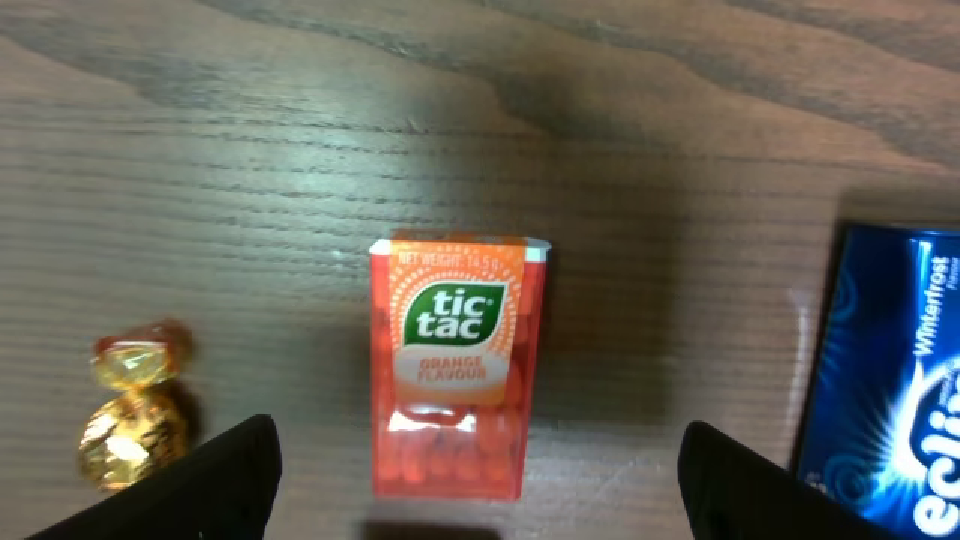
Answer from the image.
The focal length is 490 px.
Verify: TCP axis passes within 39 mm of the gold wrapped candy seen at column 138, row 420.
No.
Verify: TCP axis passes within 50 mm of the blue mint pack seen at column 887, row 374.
No.
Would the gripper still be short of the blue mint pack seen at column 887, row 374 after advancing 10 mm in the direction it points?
Yes.
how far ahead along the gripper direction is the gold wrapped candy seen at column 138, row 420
Approx. 0.4 in.
